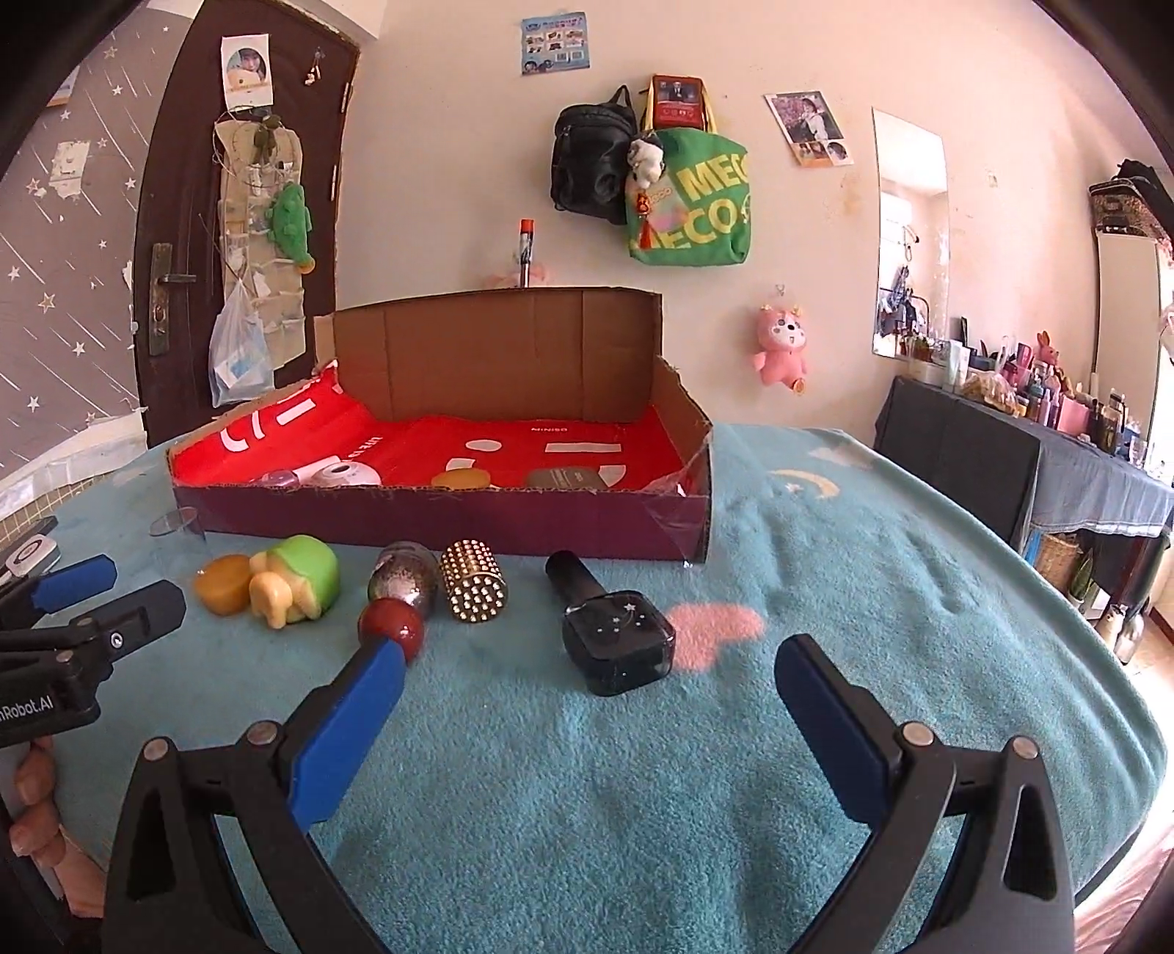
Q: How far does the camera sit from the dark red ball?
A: Approximately 15.2 centimeters.
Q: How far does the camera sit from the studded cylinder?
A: Approximately 17.7 centimeters.
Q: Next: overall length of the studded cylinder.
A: Approximately 3.7 centimeters.
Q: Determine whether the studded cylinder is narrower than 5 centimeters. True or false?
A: True.
